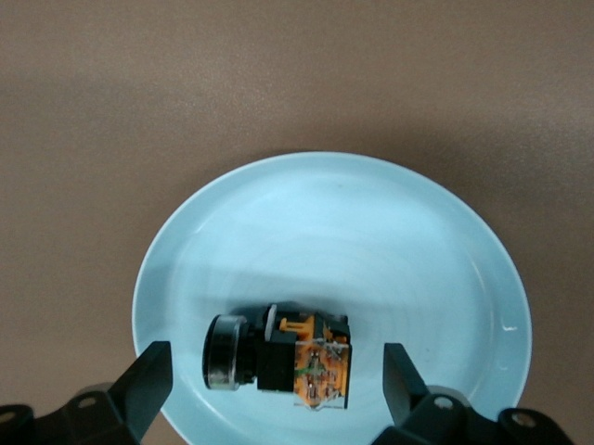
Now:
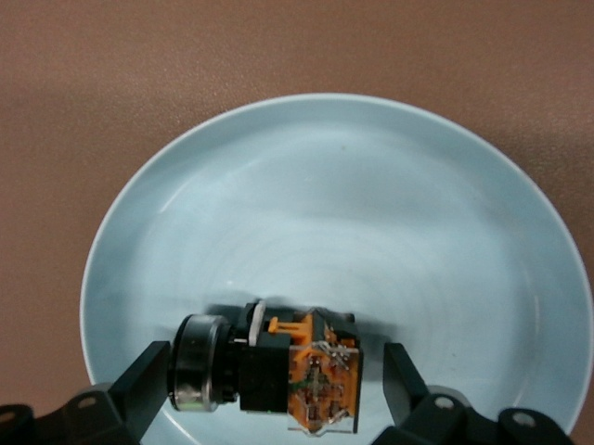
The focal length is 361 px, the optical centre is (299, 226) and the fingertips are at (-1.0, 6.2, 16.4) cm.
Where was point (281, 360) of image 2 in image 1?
[289, 352]
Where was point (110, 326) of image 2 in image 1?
[154, 321]
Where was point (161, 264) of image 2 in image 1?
[194, 273]
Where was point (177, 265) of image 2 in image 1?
[207, 273]
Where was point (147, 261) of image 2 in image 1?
[183, 270]
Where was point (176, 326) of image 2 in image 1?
[208, 324]
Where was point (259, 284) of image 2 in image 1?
[272, 290]
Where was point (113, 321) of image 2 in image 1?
[157, 317]
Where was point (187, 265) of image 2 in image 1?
[216, 274]
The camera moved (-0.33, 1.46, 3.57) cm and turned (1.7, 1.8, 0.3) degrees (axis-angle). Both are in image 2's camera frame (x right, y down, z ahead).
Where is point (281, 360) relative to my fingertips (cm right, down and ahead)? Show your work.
Match in image 1: (289, 352)
Lens distortion: small
With the camera's turn undone = (289, 352) rotated by (-1.7, -1.8, -0.3) degrees = (278, 364)
Shift in y = 364 - 360 = 4 px, too small to triangulate
Depth by eye ≈ 12.1 cm
Right of the camera = (x - centre x) * depth / focal length = (281 - 299) * 12.1 / 361 = -0.6 cm
Down from the camera = (y - centre y) * depth / focal length = (360 - 226) * 12.1 / 361 = 4.5 cm
Offset = (right, down, depth) - fingertips = (-0.6, 4.5, 12.1) - (-1.0, 6.2, 16.4) = (0.4, -1.7, -4.3) cm
Would the fingertips close on that exact spot? no
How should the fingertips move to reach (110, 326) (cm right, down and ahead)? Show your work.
Match in image 1: (154, 321)
Lens distortion: small
With the camera's turn undone = (154, 321) rotated by (-1.7, -1.8, -0.3) degrees = (140, 335)
Shift in x = 140 - 110 = 30 px
Pixels from centre = 140 - 299 = -159 px
Depth = (focal length * move right - pixels from centre * move ahead) / shift = (361 * (-0.33) - (-159) * 3.57) / 30 = (-119.13 - (-567.63)) / 30 = 448.5 / 30 = 14.9 cm
Right of the camera = (x - centre x) * depth / focal length = (110 - 299) * 14.9 / 361 = -7.8 cm
Down from the camera = (y - centre y) * depth / focal length = (326 - 226) * 14.9 / 361 = 4.1 cm
Offset = (right, down, depth) - fingertips = (-7.8, 4.1, 14.9) - (-1.0, 6.2, 16.4) = (-6.8, -2.1, -1.5) cm
Would the fingertips close on that exact spot? no
